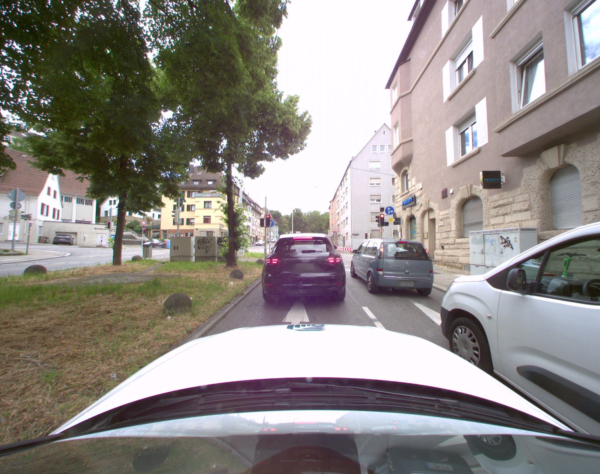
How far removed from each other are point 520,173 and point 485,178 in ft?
2.85

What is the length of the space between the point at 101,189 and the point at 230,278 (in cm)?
629

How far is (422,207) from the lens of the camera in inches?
541

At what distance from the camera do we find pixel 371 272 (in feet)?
21.5

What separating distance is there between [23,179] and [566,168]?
52.2m

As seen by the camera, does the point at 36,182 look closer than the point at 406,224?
No

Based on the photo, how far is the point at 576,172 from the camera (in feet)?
19.0

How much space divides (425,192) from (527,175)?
6279 millimetres

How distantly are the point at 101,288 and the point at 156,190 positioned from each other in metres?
5.58

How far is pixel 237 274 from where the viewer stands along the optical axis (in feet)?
25.9

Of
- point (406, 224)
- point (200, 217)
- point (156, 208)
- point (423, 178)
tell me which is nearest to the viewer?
point (156, 208)

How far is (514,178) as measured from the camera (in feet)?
24.7

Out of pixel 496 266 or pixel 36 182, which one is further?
pixel 36 182

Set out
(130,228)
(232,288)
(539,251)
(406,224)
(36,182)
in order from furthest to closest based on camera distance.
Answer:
(130,228) → (36,182) → (406,224) → (232,288) → (539,251)

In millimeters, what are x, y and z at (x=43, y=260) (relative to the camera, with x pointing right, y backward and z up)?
(-14880, -13722, -1377)

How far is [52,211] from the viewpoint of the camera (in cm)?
3611

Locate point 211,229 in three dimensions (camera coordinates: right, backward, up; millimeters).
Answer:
(-17894, -47091, 1578)

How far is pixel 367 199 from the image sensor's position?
36141mm

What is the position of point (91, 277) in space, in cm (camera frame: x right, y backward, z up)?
(-679, -769, -131)

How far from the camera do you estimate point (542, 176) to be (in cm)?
669

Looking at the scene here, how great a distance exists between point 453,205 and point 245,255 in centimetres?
1403

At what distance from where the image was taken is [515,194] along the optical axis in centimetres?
751

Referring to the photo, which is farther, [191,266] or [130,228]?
[130,228]
